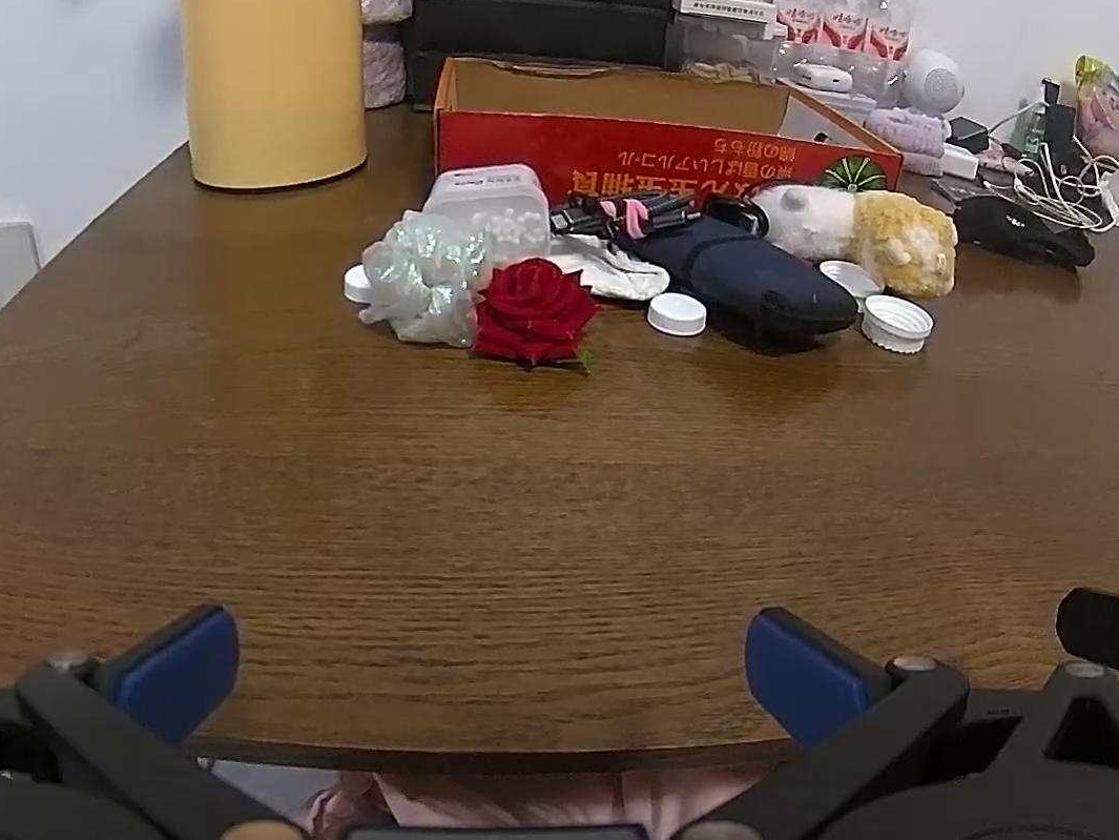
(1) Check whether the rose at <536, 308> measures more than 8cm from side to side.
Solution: No.
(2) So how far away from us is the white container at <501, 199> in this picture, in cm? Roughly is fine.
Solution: 39cm from the camera.
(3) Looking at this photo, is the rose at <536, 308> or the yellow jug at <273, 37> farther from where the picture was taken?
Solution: Farther: the yellow jug
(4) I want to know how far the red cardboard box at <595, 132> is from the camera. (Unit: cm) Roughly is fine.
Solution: Roughly 47cm.
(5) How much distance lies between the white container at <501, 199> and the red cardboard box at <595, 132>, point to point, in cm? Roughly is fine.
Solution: Roughly 12cm.
